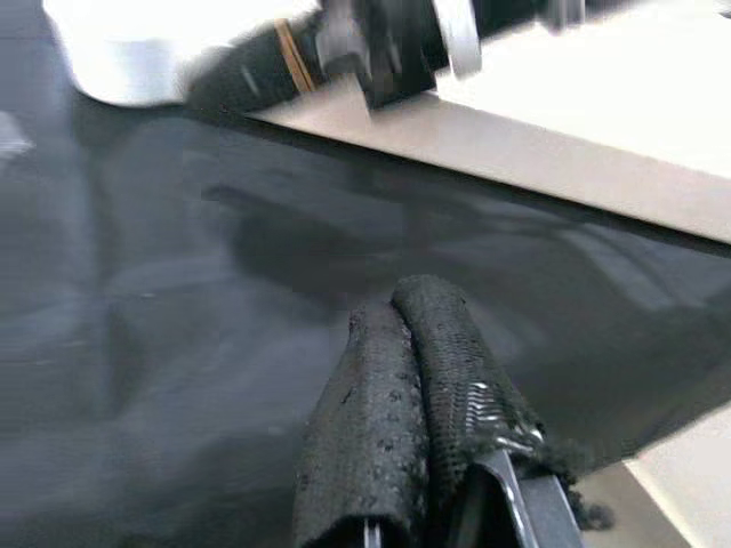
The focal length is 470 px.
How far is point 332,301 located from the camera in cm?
15.8

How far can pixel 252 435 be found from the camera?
0.124m

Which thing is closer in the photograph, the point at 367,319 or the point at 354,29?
the point at 367,319

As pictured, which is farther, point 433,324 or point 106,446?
point 106,446

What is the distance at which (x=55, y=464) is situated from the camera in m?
0.108

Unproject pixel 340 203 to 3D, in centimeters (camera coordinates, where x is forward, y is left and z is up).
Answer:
(19.0, 1.3, 2.8)

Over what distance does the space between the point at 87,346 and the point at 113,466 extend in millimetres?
35

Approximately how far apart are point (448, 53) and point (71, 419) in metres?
0.149

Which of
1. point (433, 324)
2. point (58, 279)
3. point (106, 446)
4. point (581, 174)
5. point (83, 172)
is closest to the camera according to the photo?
point (433, 324)

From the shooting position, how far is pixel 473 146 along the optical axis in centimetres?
21.6

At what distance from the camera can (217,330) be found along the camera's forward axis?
141 mm

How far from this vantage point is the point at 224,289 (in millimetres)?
151

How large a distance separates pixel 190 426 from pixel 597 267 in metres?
0.178

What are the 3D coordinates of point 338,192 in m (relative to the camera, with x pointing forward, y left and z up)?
(0.194, 0.014, 0.034)

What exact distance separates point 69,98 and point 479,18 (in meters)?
0.170

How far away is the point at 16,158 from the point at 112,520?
0.446ft

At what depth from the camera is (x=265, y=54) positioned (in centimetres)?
16.0

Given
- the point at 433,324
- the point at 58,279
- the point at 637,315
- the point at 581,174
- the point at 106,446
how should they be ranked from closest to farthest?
the point at 433,324 < the point at 106,446 < the point at 58,279 < the point at 637,315 < the point at 581,174

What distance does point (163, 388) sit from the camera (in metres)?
0.125

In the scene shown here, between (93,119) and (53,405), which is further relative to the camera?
(93,119)

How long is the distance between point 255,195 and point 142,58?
78 millimetres

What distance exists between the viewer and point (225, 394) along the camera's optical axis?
0.129 meters

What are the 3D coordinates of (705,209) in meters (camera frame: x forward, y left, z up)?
(0.233, -0.168, 0.032)
